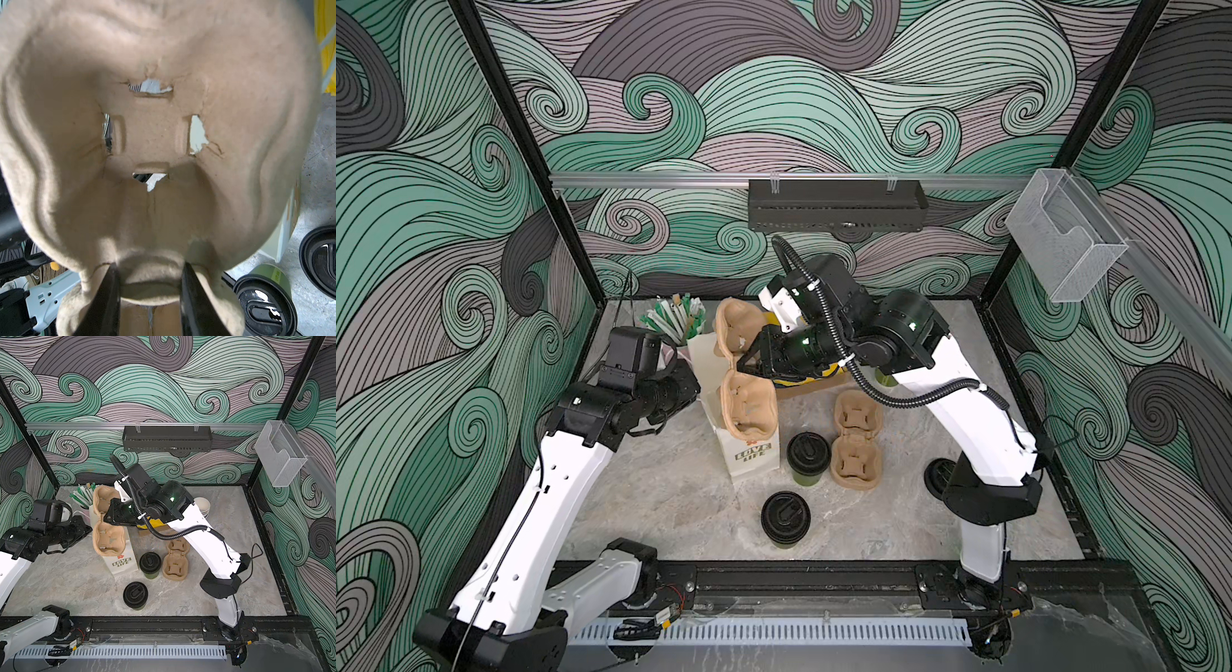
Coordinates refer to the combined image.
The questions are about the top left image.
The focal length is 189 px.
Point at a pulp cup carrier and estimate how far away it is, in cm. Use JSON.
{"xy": [150, 130], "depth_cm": 9.8}
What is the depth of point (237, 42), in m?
0.055
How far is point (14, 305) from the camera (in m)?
0.329
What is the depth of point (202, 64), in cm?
6.6
